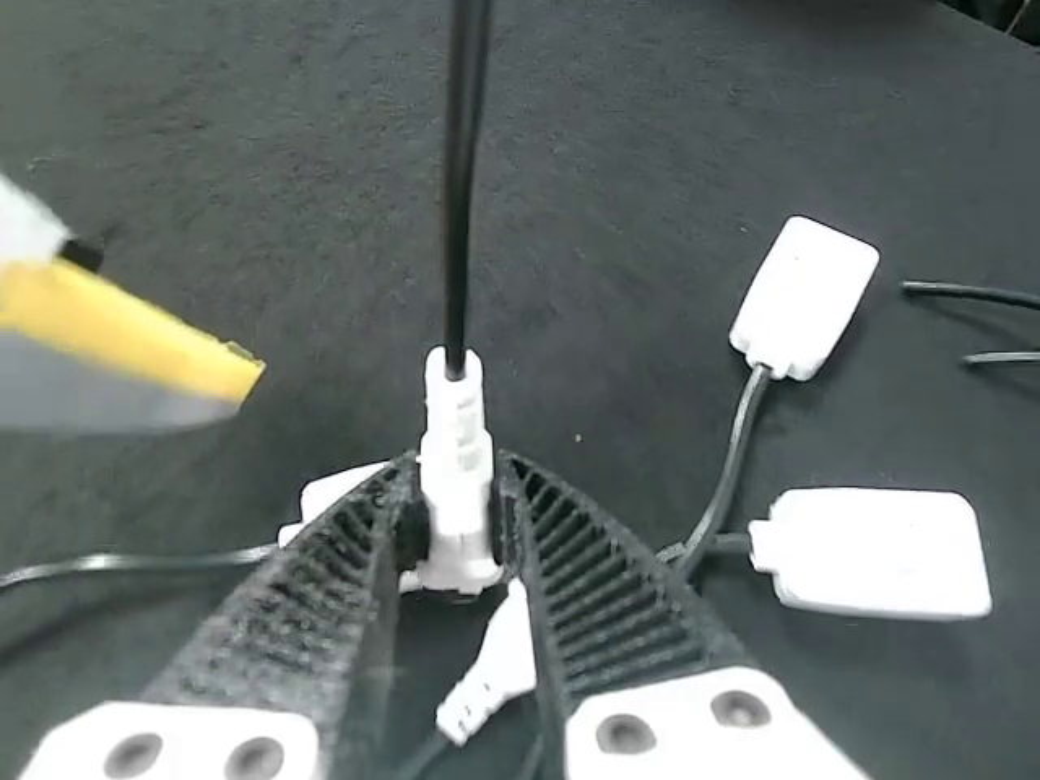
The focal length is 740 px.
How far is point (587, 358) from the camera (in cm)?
23.7
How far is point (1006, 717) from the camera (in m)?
0.19
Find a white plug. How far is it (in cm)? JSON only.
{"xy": [847, 551], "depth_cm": 18.8}
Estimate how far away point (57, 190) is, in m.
0.27
